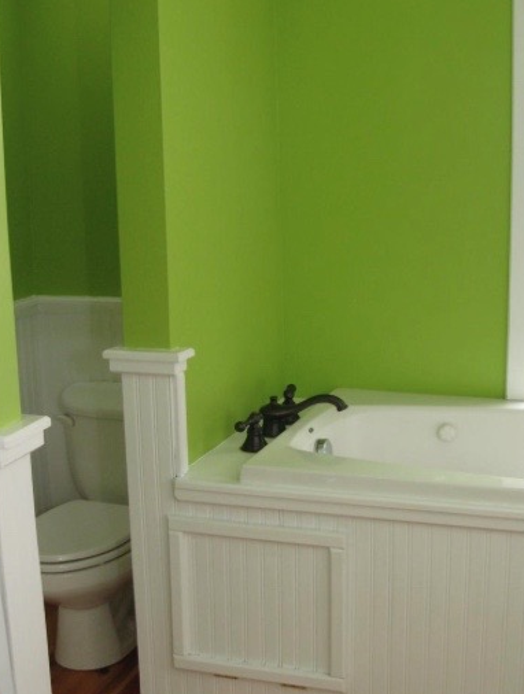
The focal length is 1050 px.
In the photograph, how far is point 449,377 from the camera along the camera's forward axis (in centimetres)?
295

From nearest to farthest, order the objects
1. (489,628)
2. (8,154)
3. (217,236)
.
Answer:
(489,628), (217,236), (8,154)

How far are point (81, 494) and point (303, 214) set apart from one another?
1070mm

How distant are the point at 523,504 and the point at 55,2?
200 centimetres

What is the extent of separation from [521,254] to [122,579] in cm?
137

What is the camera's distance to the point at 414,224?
9.53 feet

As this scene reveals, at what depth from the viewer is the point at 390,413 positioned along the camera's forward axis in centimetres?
285

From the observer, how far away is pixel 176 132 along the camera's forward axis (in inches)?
91.9

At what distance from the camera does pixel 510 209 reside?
281 centimetres

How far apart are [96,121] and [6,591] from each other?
1.76m

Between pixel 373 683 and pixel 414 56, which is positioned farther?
pixel 414 56

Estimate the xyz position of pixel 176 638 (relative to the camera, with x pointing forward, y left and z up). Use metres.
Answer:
(2.43, 0.20, -0.68)

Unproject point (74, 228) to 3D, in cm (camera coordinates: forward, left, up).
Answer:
(322, 57, 36)

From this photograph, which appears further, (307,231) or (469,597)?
(307,231)

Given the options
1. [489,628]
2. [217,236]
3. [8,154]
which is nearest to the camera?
[489,628]

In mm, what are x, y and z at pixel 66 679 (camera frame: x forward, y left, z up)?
(2817, 526, -895)

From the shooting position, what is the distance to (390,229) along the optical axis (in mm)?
2926

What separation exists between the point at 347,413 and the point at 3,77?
143cm

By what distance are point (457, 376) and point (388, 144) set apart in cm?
67

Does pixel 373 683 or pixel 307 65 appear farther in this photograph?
pixel 307 65

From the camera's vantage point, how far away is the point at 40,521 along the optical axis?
294 centimetres

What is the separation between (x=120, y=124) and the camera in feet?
7.59

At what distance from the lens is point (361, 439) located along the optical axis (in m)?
2.86
